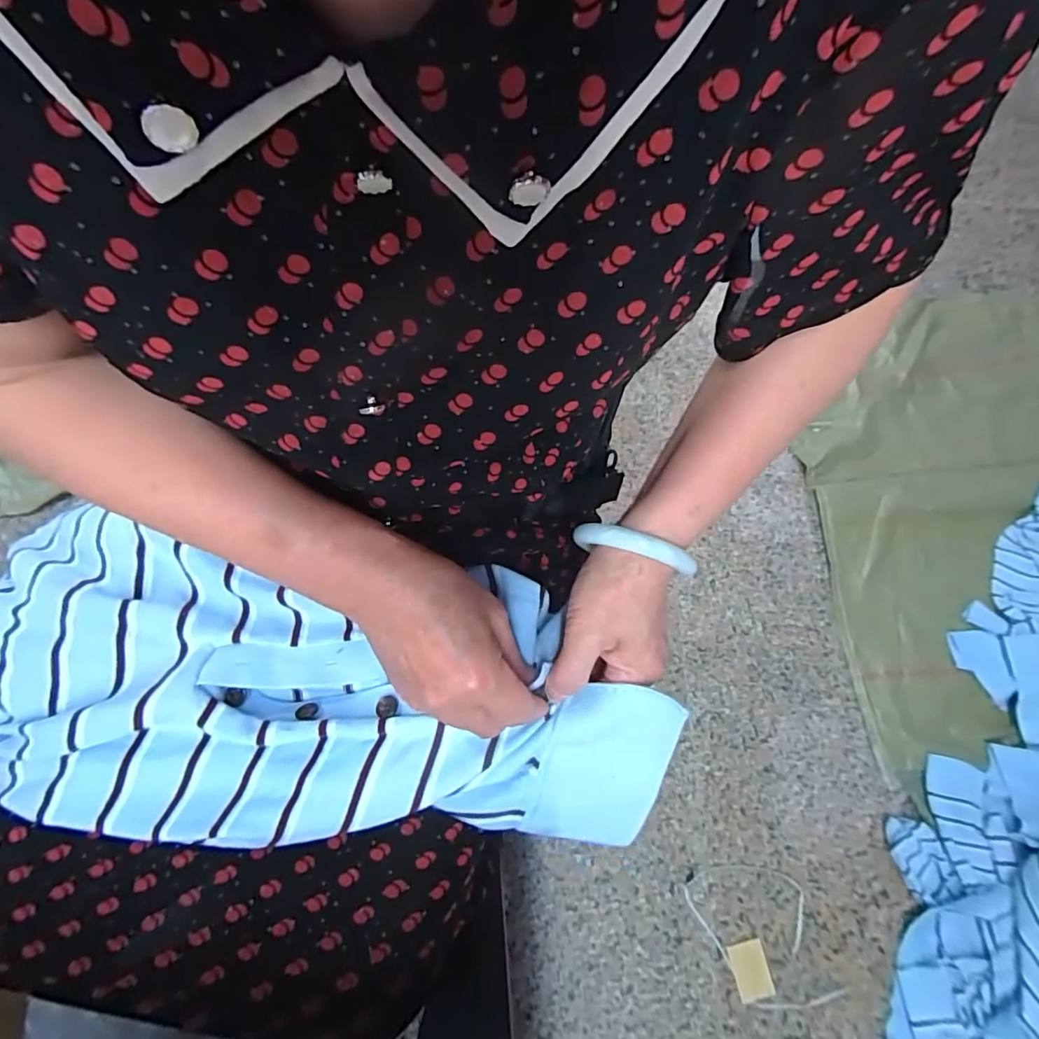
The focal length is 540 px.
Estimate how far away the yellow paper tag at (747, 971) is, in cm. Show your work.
Edge pixels: (740, 941), (759, 1001)
Physical size ≈ 9.6 cm
Size in pixels = sqrt((759 - 740)^2 + (1001 - 941)^2) = 63 px
Distance = focal length * physical size / size in pixels = 540 * 9.6 / 63 = 82.3 cm
